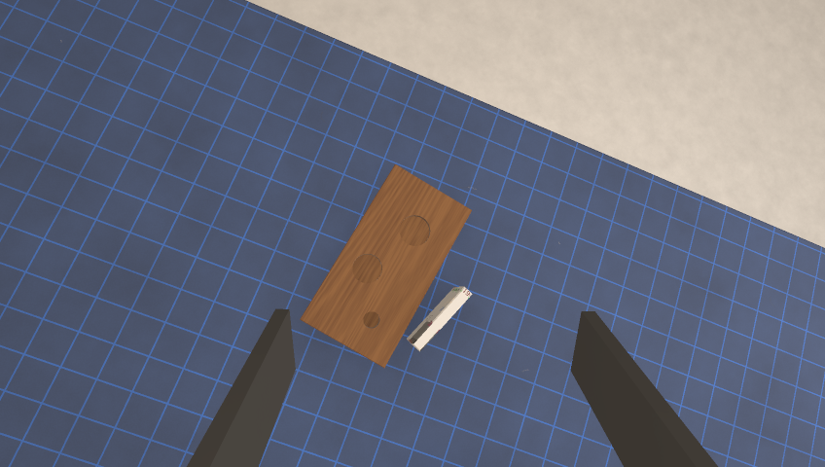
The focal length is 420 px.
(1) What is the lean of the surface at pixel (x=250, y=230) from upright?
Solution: About 90 deg.
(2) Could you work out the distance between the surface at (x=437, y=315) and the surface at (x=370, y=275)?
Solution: About 0.06m.
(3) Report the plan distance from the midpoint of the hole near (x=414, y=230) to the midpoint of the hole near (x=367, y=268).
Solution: About 0.04m.
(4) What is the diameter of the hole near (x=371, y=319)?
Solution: About 0.01m.
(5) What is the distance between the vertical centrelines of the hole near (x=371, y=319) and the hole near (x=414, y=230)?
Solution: About 0.07m.
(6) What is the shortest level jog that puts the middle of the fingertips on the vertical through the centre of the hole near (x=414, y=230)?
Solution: About 0.06m.
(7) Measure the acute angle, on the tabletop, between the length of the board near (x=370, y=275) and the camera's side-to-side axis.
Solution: About 60 deg.
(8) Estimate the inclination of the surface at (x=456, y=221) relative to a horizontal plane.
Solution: About 0 deg.
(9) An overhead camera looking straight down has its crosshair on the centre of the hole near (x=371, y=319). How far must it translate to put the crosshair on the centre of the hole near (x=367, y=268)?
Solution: About 0.04m.
